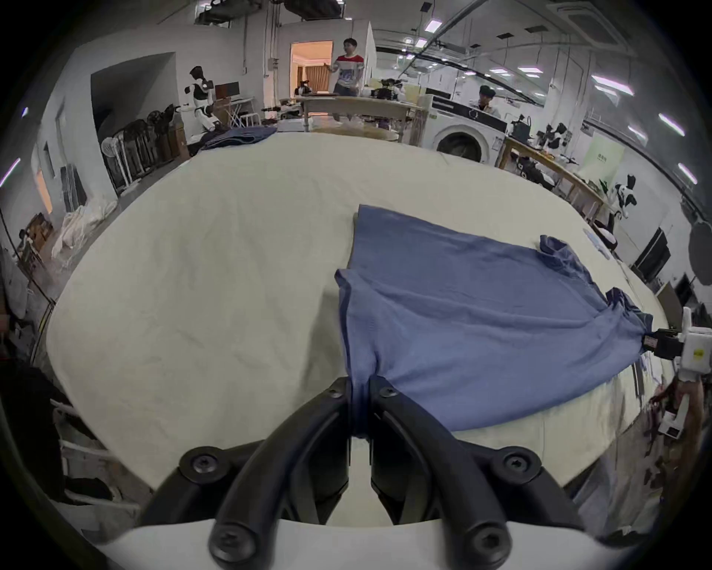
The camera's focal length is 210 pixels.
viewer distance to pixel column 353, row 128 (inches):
61
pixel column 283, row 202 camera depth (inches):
14
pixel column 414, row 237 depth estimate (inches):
13
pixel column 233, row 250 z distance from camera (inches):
11
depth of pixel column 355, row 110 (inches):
45
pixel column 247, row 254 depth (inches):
11
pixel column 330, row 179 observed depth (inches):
17
